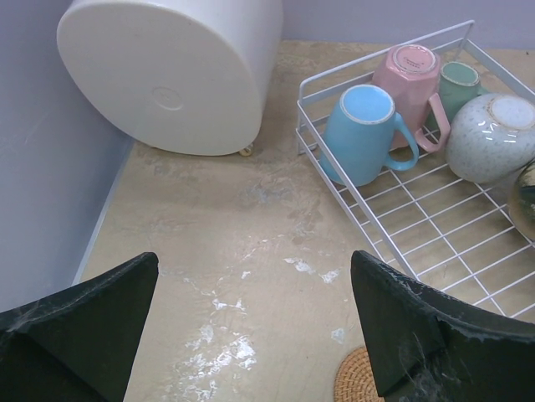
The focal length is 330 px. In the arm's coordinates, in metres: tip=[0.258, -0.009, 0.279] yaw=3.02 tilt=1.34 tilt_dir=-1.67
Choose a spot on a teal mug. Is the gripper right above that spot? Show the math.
Teal mug: at (460, 87)
Spot straight below the gripper: (278, 336)
Gap right in the image: about 0.239 m
Gap up in the image: about 0.277 m
Image right, in the arm's axes = (cos(yaw), sin(yaw)) = (cos(3.02), sin(3.02)) = (-0.993, 0.121)
Image up, in the arm's axes = (-sin(yaw), cos(yaw)) = (-0.121, -0.993)
Move = gap right * image right + gap up * image up = 0.239 * (-0.993, 0.121) + 0.277 * (-0.121, -0.993) = (-0.271, -0.246) m
Goal = tip + move = (0.258, -0.009) + (-0.271, -0.246) = (-0.013, -0.255) m
Distance to move = sqrt((-0.271)^2 + (-0.246)^2) = 0.366 m
Lined up (within 0.02 m)? 0.366 >= 0.02, so no
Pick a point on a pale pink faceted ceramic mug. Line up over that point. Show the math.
Pale pink faceted ceramic mug: at (407, 73)
Spot straight below the gripper: (278, 336)
Gap right in the image: about 0.151 m
Gap up in the image: about 0.245 m
Image right, in the arm's axes = (cos(yaw), sin(yaw)) = (cos(3.02), sin(3.02)) = (-0.993, 0.121)
Image up, in the arm's axes = (-sin(yaw), cos(yaw)) = (-0.121, -0.993)
Move = gap right * image right + gap up * image up = 0.151 * (-0.993, 0.121) + 0.245 * (-0.121, -0.993) = (-0.180, -0.225) m
Goal = tip + move = (0.258, -0.009) + (-0.180, -0.225) = (0.078, -0.234) m
Distance to move = sqrt((-0.180)^2 + (-0.225)^2) = 0.288 m
Already lined up (within 0.02 m)? 0.288 >= 0.02, so no
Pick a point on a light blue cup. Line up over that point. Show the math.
Light blue cup: at (363, 121)
Spot straight below the gripper: (278, 336)
Gap right in the image: about 0.095 m
Gap up in the image: about 0.184 m
Image right, in the arm's axes = (cos(yaw), sin(yaw)) = (cos(3.02), sin(3.02)) = (-0.993, 0.121)
Image up, in the arm's axes = (-sin(yaw), cos(yaw)) = (-0.121, -0.993)
Move = gap right * image right + gap up * image up = 0.095 * (-0.993, 0.121) + 0.184 * (-0.121, -0.993) = (-0.117, -0.171) m
Goal = tip + move = (0.258, -0.009) + (-0.117, -0.171) = (0.141, -0.180) m
Distance to move = sqrt((-0.117)^2 + (-0.171)^2) = 0.207 m
Already lined up (within 0.02 m)? 0.207 >= 0.02, so no
